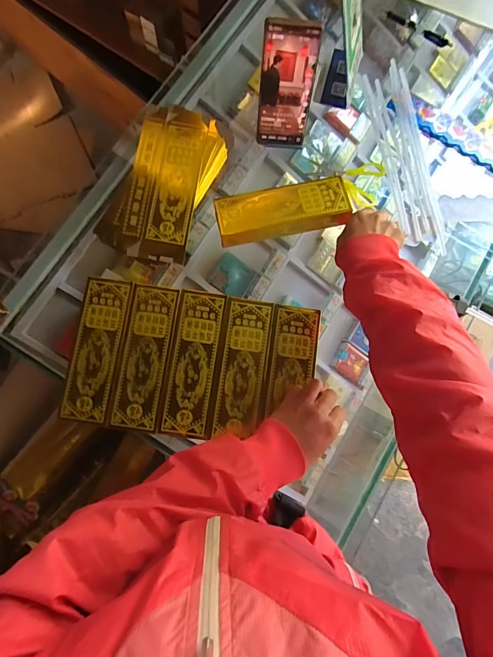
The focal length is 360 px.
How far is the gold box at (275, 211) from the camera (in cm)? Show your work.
Opposite edges: (216, 223), (348, 197)
True span across the view ~ 19.9 cm
Apparent span = sqrt((348 - 216)**2 + (223 - 197)**2) = 135 px
Depth = focal length * true span / apparent span = 360 * 19.9 / 135 = 53.1 cm
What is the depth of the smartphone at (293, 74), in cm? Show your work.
Opposite edges: (293, 20), (281, 146)
True span across the view ~ 18.2 cm
Apparent span = sqrt((293 - 281)**2 + (146 - 20)**2) = 127 px
Depth = focal length * true span / apparent span = 360 * 18.2 / 127 = 51.6 cm
